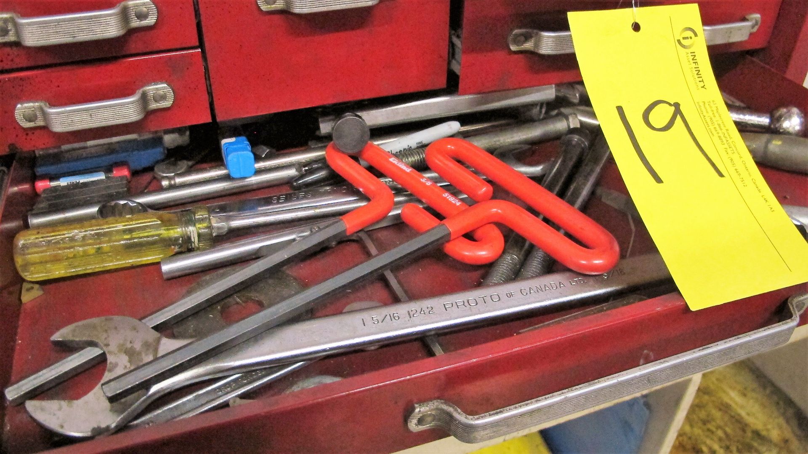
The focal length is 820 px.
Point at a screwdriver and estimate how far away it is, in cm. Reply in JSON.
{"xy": [165, 231], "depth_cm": 47.9}
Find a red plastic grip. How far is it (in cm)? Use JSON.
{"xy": [513, 213], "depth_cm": 47.3}
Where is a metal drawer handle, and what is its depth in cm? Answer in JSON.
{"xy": [565, 37], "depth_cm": 50.0}
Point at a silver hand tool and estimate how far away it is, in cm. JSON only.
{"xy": [331, 337], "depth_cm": 41.4}
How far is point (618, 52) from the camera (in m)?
0.485
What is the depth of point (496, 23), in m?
0.498
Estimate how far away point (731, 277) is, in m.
0.434
